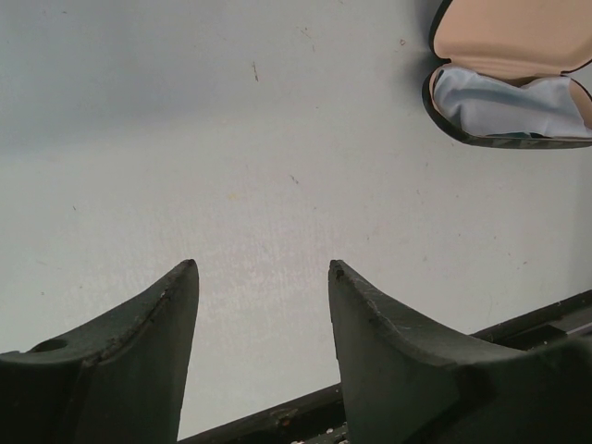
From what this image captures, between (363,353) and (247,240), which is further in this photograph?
(247,240)

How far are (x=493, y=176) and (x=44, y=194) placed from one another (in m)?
0.322

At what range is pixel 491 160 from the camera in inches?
12.91

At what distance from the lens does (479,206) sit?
0.336 meters

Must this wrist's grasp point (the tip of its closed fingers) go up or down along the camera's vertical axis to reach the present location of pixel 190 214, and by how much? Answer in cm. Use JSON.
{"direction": "up", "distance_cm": 2.3}

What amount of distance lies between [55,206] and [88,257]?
1.31 inches

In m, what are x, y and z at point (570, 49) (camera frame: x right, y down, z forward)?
(0.207, -0.131, 0.315)

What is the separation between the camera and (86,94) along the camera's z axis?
197 millimetres

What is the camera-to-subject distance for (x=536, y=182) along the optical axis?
1.167ft

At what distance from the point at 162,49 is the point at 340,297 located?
0.167 m

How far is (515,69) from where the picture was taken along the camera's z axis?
0.999 ft

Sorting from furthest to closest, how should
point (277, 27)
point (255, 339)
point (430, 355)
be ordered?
point (255, 339), point (277, 27), point (430, 355)

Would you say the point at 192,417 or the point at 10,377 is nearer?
the point at 10,377

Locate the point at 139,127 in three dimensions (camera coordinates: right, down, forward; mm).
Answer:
(-86, -52, 212)

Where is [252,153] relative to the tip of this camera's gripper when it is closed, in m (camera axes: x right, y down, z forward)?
(-0.015, -0.061, 0.094)

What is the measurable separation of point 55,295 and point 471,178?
0.305 metres

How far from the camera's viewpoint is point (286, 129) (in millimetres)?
248

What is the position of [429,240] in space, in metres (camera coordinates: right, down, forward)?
(0.105, 0.015, 0.322)

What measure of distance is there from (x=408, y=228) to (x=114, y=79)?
22.5cm

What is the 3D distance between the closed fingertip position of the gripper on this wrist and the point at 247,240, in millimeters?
109

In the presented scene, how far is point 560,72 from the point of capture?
322 mm

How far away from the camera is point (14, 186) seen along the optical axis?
193mm

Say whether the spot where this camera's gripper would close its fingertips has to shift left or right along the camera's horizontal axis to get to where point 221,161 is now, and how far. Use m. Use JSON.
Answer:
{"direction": "left", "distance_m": 0.032}

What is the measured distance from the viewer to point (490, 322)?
1.243 feet

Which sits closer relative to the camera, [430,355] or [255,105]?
[430,355]

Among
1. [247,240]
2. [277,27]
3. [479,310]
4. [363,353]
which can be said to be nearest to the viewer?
[363,353]

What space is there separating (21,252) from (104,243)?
0.042 meters
